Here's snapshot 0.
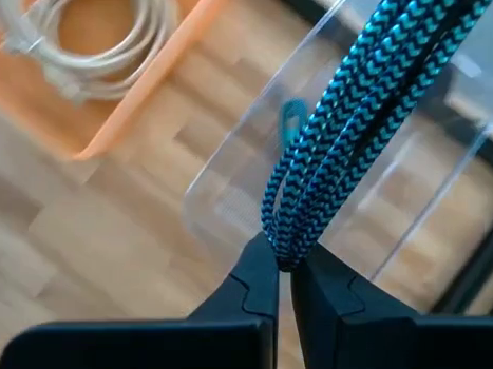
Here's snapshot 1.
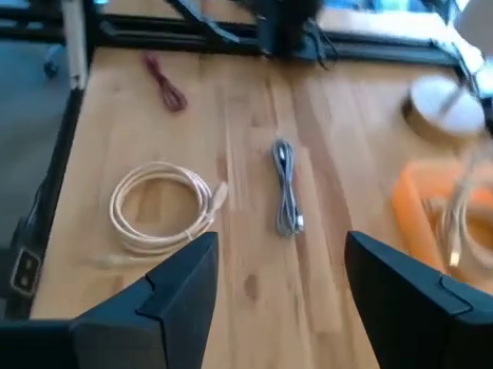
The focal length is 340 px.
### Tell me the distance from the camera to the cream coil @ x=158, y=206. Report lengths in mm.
Looks like 472 millimeters.

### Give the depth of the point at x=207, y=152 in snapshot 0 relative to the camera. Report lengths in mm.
Somewhere near 363 millimeters.

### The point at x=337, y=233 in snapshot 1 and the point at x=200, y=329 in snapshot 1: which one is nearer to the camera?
I'd say the point at x=200, y=329 in snapshot 1.

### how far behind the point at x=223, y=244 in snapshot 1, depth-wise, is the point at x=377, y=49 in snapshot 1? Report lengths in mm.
By about 252 millimeters.

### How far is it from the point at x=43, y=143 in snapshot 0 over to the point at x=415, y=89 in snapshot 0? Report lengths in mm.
They're about 382 millimeters apart.

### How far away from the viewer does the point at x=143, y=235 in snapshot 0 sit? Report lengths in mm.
The depth is 361 millimeters.

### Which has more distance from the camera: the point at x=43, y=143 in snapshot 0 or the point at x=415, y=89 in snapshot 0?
The point at x=43, y=143 in snapshot 0 is the more distant one.

